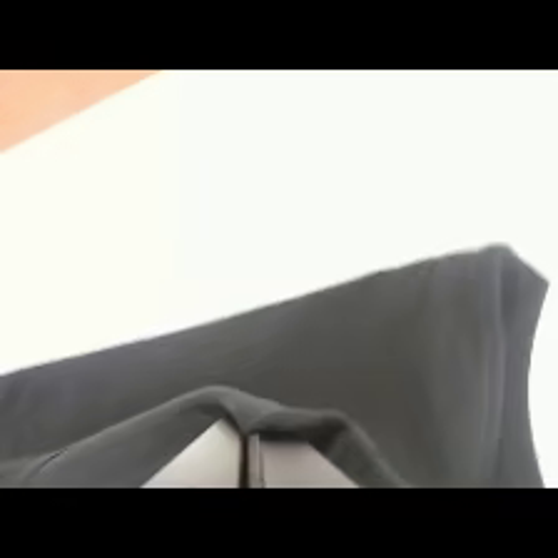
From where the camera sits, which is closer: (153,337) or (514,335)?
(514,335)

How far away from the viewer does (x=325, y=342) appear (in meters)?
0.293

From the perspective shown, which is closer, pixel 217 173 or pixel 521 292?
pixel 521 292

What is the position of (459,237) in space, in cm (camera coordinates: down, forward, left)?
(-3.5, 27.3, -10.4)

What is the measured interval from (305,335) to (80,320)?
17.8 cm

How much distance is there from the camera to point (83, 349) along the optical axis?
39.0cm

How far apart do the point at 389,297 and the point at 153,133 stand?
0.207 m

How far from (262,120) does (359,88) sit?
0.061 m

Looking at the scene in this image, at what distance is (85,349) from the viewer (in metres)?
0.389

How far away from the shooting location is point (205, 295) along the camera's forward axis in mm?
346

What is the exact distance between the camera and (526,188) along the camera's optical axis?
0.855 feet

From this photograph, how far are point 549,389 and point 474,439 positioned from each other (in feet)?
0.123

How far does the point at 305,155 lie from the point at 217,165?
60 mm

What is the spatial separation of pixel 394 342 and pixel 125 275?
19.1 cm

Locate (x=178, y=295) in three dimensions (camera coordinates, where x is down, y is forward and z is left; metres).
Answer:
(-0.009, 0.357, 0.040)

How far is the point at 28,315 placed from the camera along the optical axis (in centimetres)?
43.0

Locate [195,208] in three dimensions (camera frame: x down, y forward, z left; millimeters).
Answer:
(-65, 361, 30)

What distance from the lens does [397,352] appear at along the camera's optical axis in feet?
0.903

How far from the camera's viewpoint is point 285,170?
331mm

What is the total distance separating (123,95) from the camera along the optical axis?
412 mm
